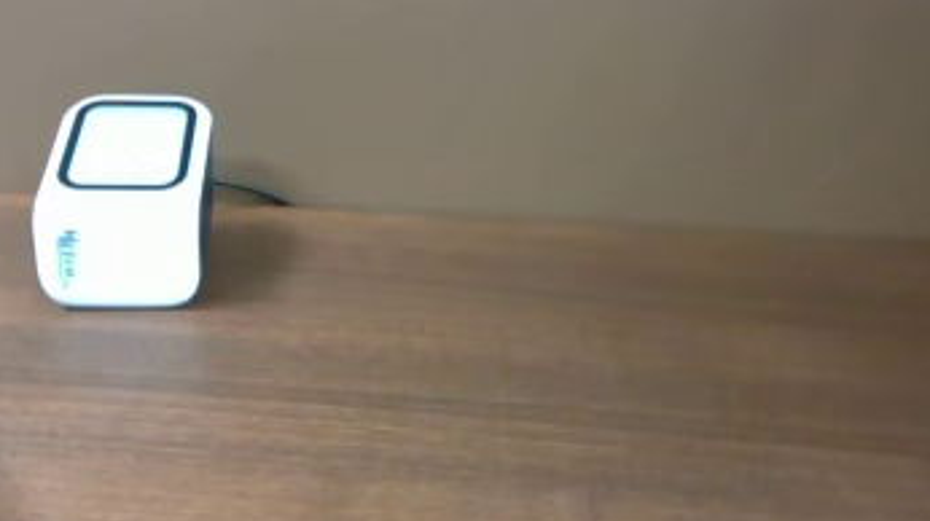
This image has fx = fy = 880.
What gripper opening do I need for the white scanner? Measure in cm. approximately 9.3 cm
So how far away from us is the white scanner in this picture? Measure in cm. approximately 47.6 cm
